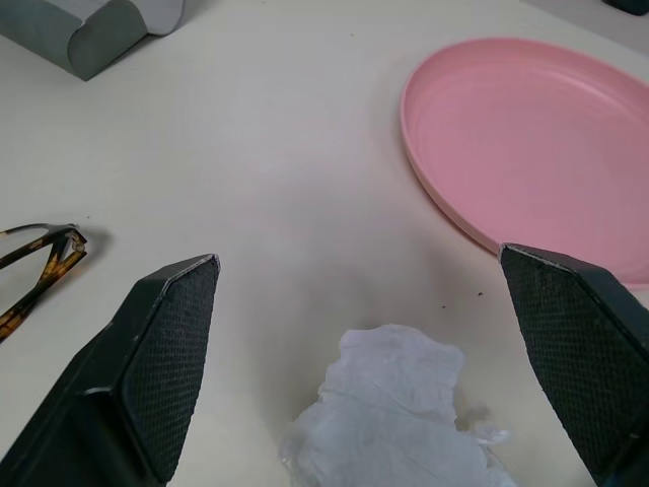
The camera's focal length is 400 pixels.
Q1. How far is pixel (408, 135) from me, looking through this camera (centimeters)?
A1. About 23.1 cm.

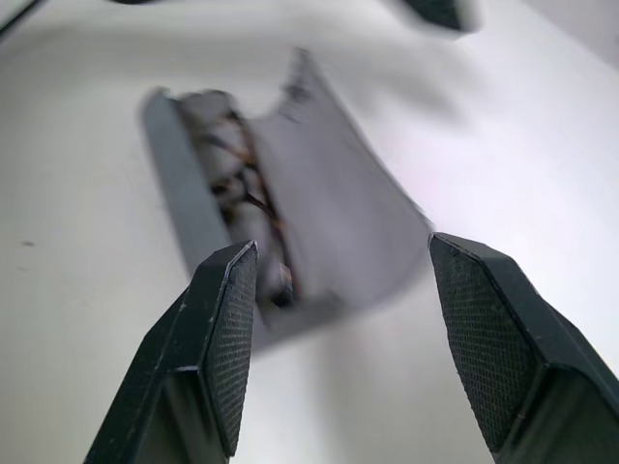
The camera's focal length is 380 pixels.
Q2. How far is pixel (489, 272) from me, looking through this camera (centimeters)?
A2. About 7.1 cm.

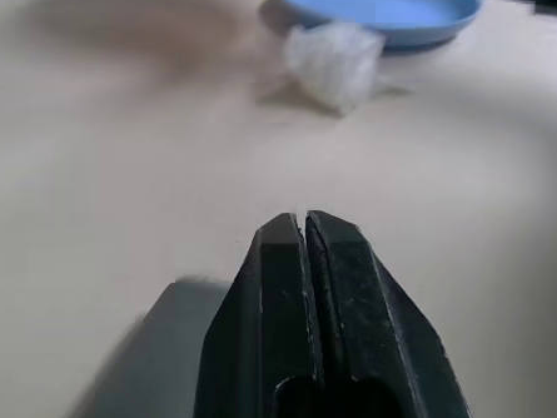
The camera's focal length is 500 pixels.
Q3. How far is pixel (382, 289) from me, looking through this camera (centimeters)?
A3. About 7.0 cm.

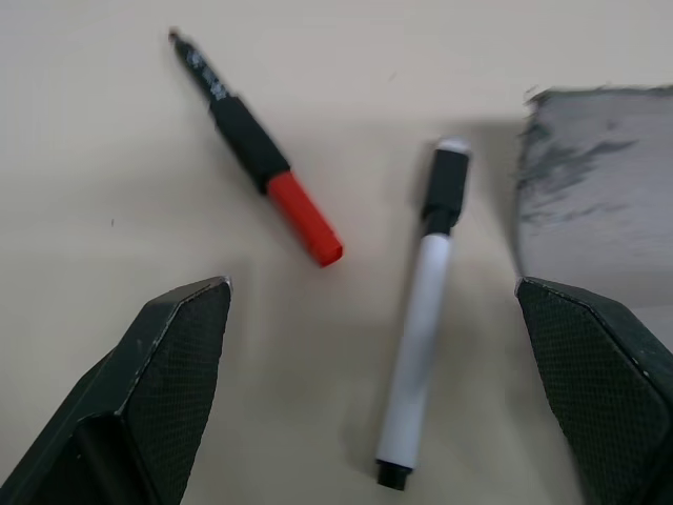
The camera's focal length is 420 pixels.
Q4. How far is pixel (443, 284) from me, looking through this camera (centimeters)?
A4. About 12.0 cm.

